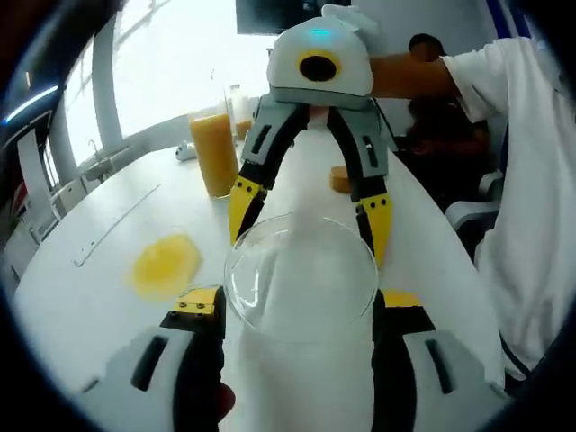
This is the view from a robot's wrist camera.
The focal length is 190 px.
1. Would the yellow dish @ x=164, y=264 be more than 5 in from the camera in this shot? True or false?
True
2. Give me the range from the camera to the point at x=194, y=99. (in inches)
8.8
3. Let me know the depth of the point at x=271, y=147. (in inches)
5.8
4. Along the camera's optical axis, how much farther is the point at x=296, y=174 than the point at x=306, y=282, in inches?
7.9
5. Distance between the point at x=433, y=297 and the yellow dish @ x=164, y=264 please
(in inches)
11.8
